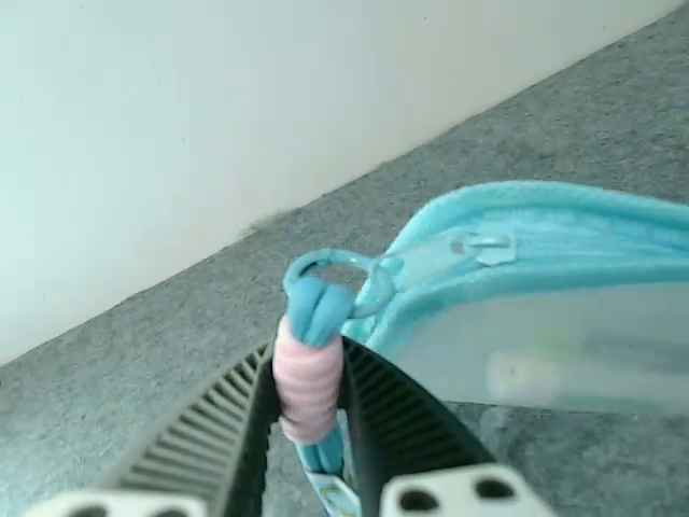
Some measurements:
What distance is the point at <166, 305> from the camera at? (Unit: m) 0.465m
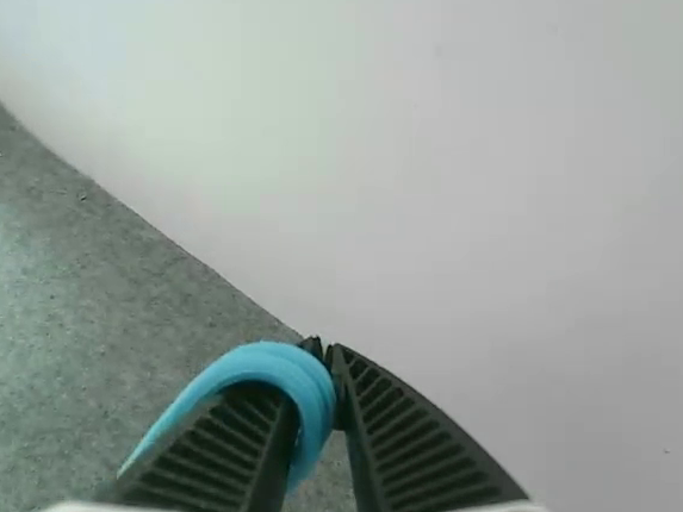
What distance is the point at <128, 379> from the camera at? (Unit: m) 0.419m
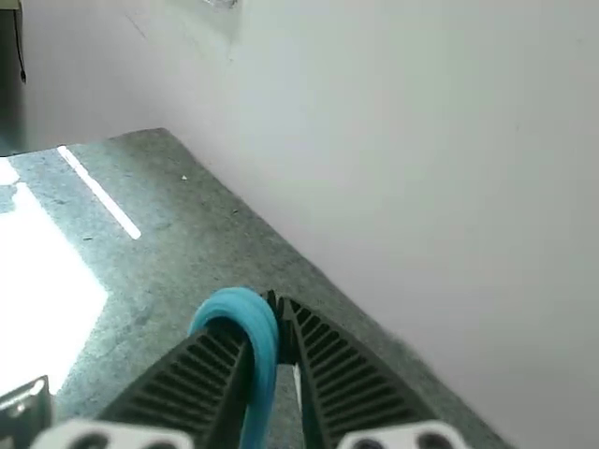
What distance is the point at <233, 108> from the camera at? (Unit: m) 0.586m
